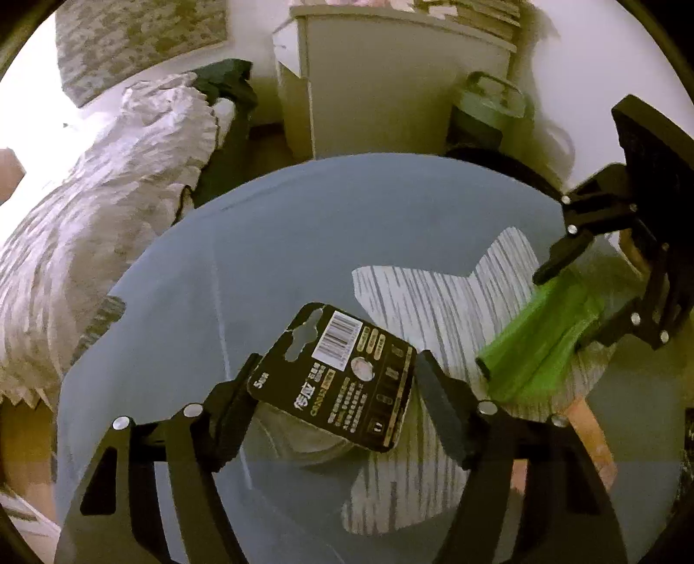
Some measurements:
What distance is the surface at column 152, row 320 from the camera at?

12.8 cm.

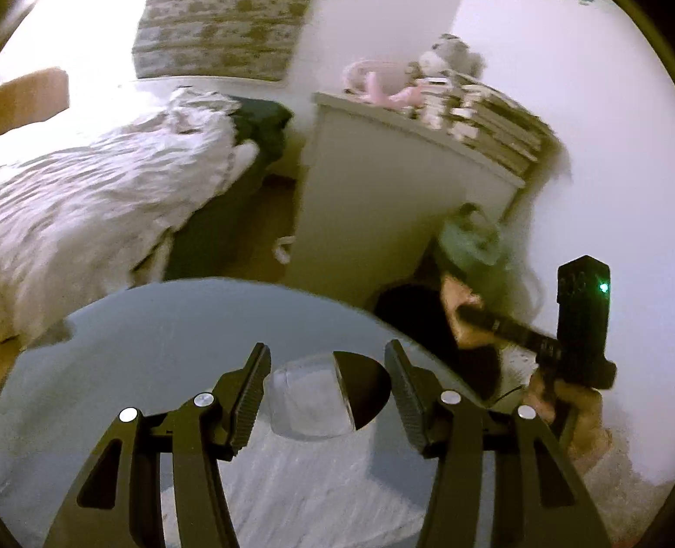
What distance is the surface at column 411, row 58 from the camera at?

116.9 cm.

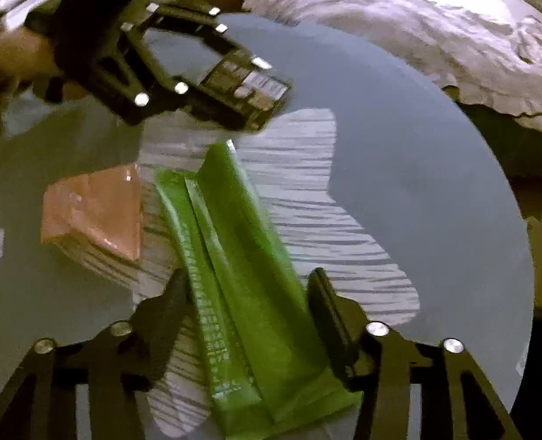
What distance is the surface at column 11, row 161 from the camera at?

17.3 cm.

